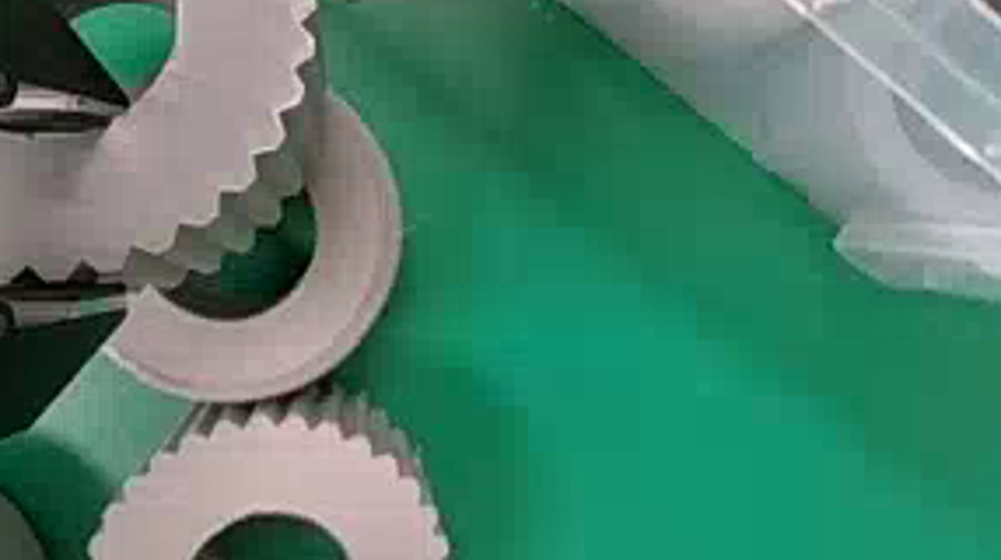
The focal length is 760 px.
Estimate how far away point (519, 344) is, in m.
0.27
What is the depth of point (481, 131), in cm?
27.1
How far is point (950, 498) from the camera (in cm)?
28.8
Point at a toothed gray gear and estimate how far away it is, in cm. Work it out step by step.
Pixel: (302, 456)
Opposite edges: (117, 504), (432, 504)
Size in the image = 432 - 117 = 315 px
Physical size ≈ 8.8 cm
Depth = focal length × physical size / size in the image = 760 × 8.8 / 315 = 21.2 cm
